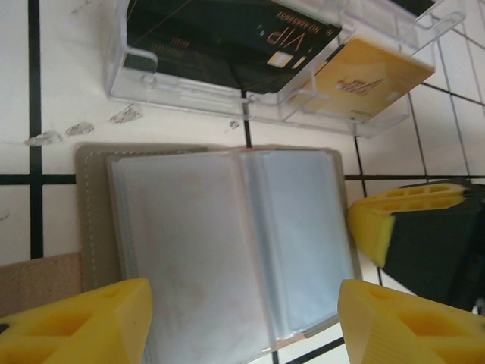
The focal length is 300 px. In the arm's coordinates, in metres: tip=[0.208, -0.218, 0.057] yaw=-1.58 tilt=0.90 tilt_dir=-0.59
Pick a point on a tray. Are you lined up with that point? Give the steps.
Tray: at (175, 94)
Where the gripper would land if it went straight down: (191, 284)
Offset right in the picture ≈ -0.010 m
Offset up in the picture ≈ 0.089 m
Picture right, in the arm's axes = (cos(yaw), sin(yaw)) = (cos(-1.58), sin(-1.58)) = (-0.009, -1.000)
Picture up, in the arm's axes = (-sin(yaw), cos(yaw)) = (1.000, -0.009)
Move = offset right × picture right + offset up × picture up = -0.010 × (-0.009, -1.000) + 0.089 × (1.000, -0.009) = (0.089, 0.009) m
New position = tip + move = (0.208, -0.218) + (0.089, 0.009) = (0.297, -0.209) m
Length of the move = √(0.089² + 0.009²) = 0.089 m
Lined up (within 0.02 m)? 0.089 ≥ 0.02, so no
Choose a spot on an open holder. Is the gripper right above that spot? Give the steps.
Open holder: at (197, 243)
Where the gripper would land if it went straight down: (191, 284)
Offset right in the picture ≈ 0.002 m
Offset up in the picture ≈ 0.017 m
Picture right, in the arm's axes = (cos(yaw), sin(yaw)) = (cos(-1.58), sin(-1.58)) = (-0.009, -1.000)
Picture up, in the arm's axes = (-sin(yaw), cos(yaw)) = (1.000, -0.009)
Move = offset right × picture right + offset up × picture up = 0.002 × (-0.009, -1.000) + 0.017 × (1.000, -0.009) = (0.017, -0.002) m
New position = tip + move = (0.208, -0.218) + (0.017, -0.002) = (0.225, -0.220) m
Length of the move = √(0.017² + (-0.002)²) = 0.017 m
Lined up (within 0.02 m)? 0.017 < 0.02, so yes
